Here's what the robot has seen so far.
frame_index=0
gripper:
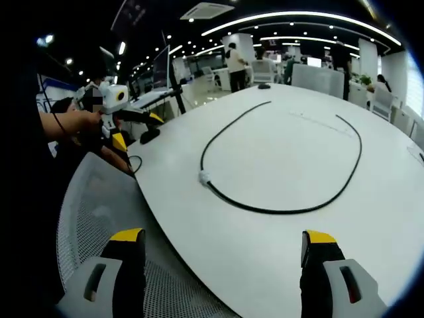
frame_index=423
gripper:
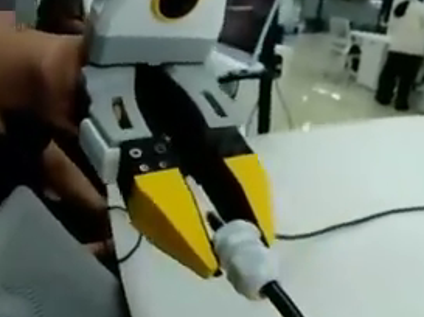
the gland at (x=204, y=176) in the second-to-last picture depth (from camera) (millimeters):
286
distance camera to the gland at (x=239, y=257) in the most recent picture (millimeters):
117
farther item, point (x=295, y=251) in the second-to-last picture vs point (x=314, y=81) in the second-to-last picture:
point (x=314, y=81) in the second-to-last picture
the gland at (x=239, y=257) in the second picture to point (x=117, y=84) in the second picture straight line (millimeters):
113
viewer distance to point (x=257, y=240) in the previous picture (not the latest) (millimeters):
186
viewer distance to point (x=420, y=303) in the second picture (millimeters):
275
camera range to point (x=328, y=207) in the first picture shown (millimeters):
187
